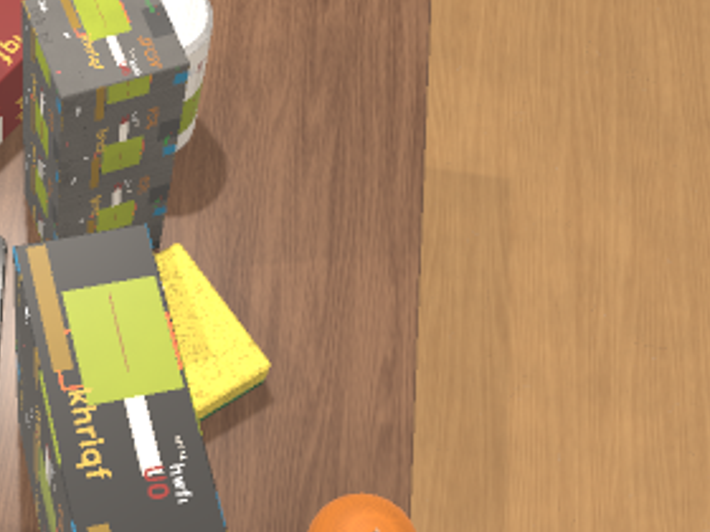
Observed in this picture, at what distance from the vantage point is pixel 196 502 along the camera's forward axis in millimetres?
615

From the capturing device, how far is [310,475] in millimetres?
875

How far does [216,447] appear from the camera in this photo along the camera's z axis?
0.870 metres

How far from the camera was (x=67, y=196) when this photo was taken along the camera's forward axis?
81.0 centimetres

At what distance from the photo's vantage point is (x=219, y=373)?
0.862m

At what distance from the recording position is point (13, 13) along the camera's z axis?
35.34 inches

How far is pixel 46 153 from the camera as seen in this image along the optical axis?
0.801 metres

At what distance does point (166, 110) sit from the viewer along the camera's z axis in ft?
2.537
